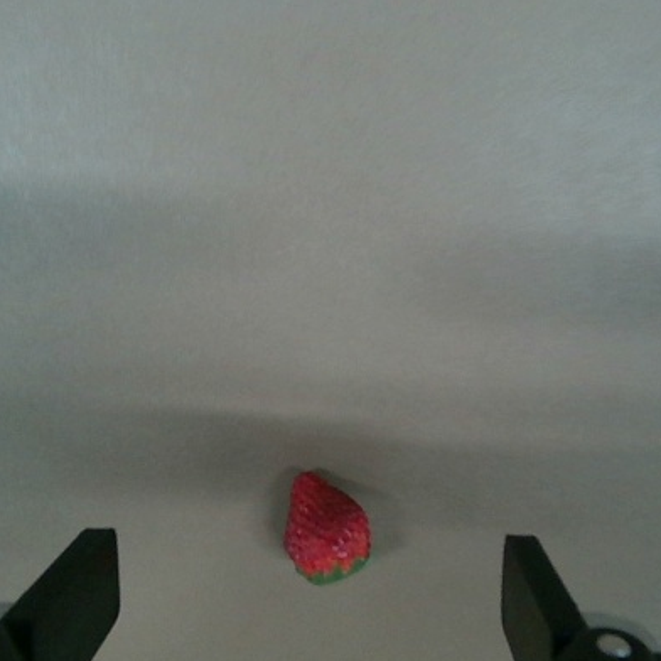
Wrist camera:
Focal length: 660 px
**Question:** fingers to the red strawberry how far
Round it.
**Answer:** Around 6 cm.

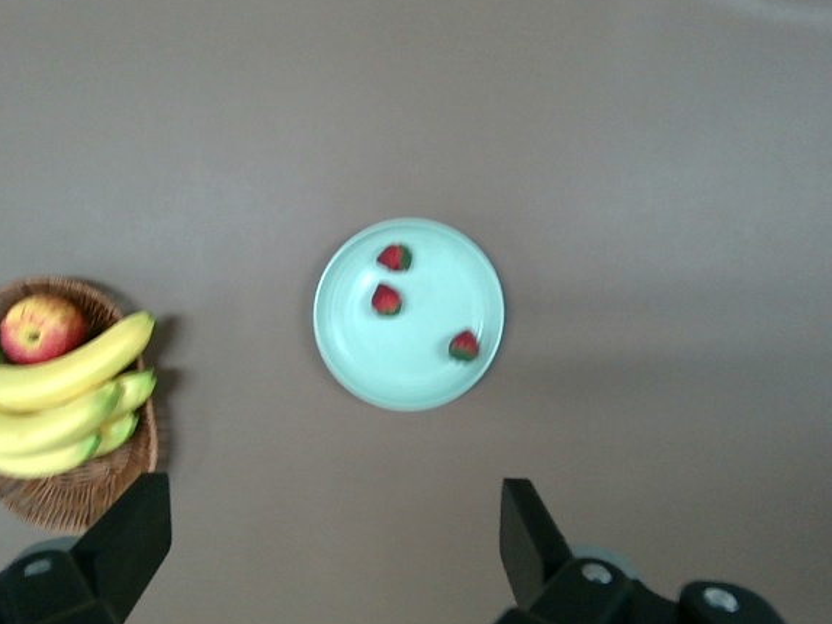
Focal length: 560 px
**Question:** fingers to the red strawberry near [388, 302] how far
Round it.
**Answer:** Around 43 cm.

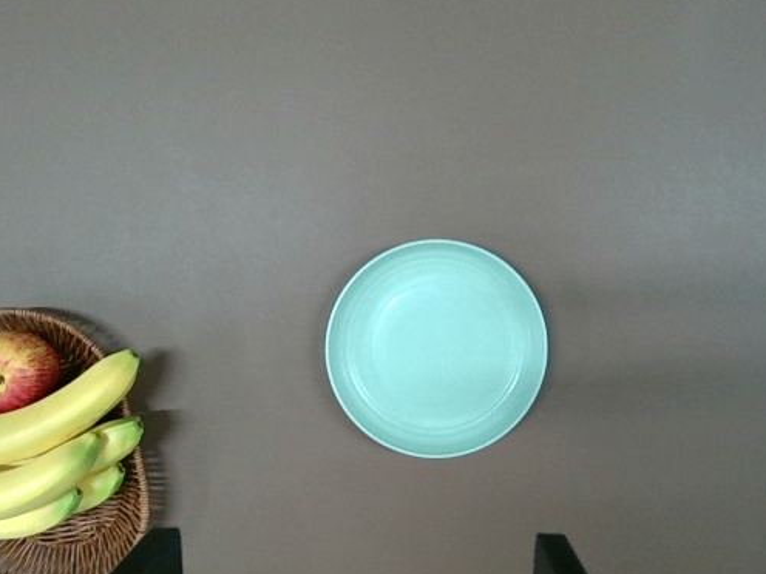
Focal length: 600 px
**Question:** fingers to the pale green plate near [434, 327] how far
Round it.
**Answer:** Around 40 cm.

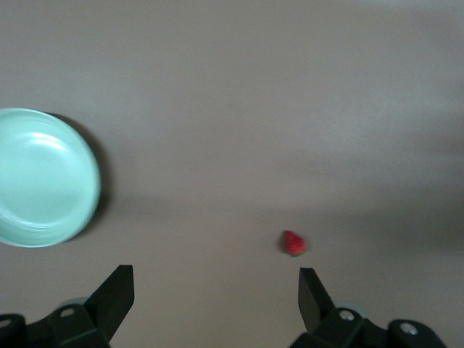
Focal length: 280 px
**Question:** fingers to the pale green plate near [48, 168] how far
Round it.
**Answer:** Around 37 cm.

